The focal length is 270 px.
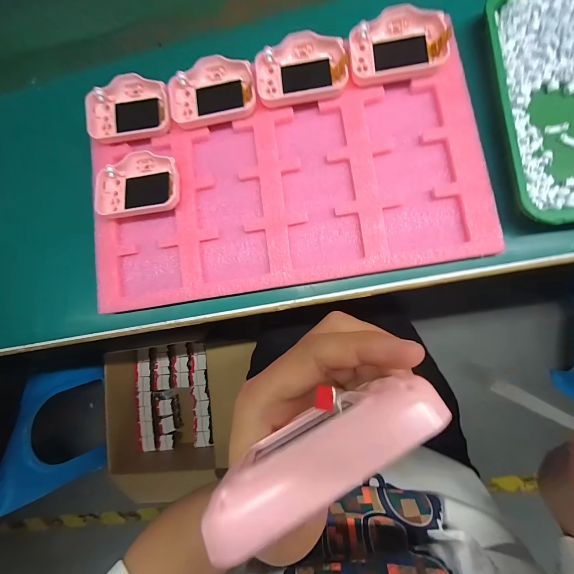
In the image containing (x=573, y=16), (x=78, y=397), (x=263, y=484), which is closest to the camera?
(x=263, y=484)

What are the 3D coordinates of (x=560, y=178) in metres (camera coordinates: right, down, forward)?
(0.234, -0.092, 0.234)

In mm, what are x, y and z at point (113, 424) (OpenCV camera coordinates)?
(-553, 439, 875)

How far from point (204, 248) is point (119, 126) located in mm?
162

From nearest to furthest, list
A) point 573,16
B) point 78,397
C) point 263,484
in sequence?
point 263,484
point 573,16
point 78,397

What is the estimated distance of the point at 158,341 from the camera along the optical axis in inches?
36.97

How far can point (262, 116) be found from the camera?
0.27m

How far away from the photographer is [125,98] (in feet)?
0.94

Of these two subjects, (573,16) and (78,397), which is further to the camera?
(78,397)

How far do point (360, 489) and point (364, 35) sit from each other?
1.465 feet

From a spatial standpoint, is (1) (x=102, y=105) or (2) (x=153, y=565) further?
(1) (x=102, y=105)

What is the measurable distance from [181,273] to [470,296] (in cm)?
111.5

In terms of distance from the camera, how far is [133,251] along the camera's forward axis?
271mm

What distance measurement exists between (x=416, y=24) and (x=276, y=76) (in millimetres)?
135

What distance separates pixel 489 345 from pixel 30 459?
145.5cm

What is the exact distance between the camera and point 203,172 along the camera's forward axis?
27.5 centimetres

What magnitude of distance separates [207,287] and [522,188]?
0.28 m

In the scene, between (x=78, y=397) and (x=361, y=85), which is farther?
(x=78, y=397)

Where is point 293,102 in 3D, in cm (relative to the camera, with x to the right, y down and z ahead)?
(0.6, -17.9, 26.6)

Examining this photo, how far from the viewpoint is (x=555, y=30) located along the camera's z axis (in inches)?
9.31

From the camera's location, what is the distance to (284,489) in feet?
0.25

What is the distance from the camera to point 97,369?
912 mm

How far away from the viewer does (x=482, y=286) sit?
3.321 ft
